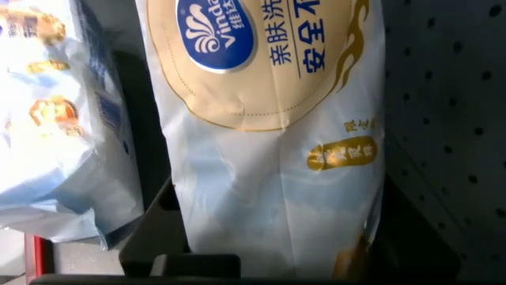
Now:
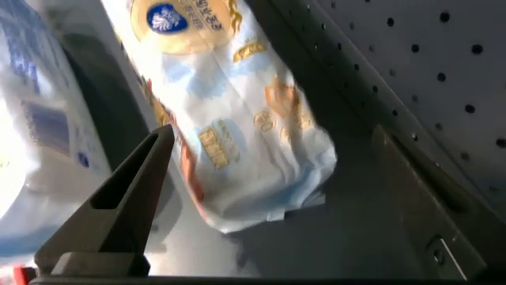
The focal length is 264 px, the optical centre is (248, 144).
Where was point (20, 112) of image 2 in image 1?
[93, 98]
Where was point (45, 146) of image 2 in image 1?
[108, 128]
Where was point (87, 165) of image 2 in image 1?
[127, 153]
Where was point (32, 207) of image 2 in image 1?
[93, 170]
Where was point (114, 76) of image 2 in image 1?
[149, 89]
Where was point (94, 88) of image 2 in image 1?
[130, 97]
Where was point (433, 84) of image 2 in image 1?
[420, 130]
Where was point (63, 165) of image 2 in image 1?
[116, 146]
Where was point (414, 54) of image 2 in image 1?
[406, 104]
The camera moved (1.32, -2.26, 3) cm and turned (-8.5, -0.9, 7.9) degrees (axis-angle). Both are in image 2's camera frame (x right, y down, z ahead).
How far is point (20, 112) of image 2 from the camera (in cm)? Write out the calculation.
In image 1: (93, 98)
Lens distortion: small
Corrected for the turn = (93, 98) rotated by (8.5, 0.9, -7.9) degrees = (86, 79)
Disparity in x = 86 − 20 = 66 px
Pixels from centre = 86 − 248 = -162 px
Depth = (focal length × move right − pixels from centre × move ahead) / disparity = (264 × 1.32 − (-162) × 3) / 66 = (348.48 − (-486)) / 66 = 834.48 / 66 = 12.6 cm
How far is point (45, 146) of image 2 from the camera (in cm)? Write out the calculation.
In image 1: (108, 128)
Lens distortion: small
Corrected for the turn = (108, 128) rotated by (8.5, 0.9, -7.9) degrees = (108, 108)
Disparity in x = 108 − 45 = 63 px
Pixels from centre = 108 − 248 = -140 px
Depth = (focal length × move right − pixels from centre × move ahead) / disparity = (264 × 1.32 − (-140) × 3) / 63 = (348.48 − (-420)) / 63 = 768.48 / 63 = 12.2 cm
